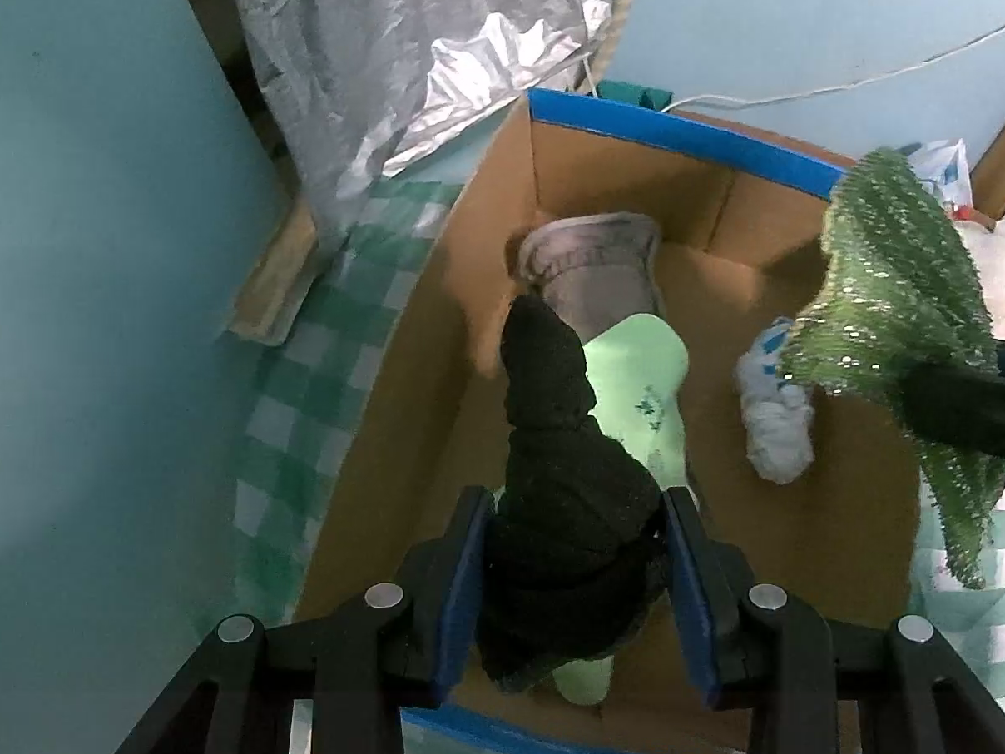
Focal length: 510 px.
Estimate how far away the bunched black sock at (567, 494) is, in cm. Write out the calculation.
Physical span ≈ 3.6 cm
Opposite edges: (502, 490), (661, 502)
Span in the image = √((661 − 502)² + (502 − 490)²) = 159 px
Distance from the camera = focal length × physical span / span in the image = 510 × 3.6 / 159 = 11.5 cm
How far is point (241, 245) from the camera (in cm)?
27.0
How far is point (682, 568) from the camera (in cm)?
9.1
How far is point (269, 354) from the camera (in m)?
0.307
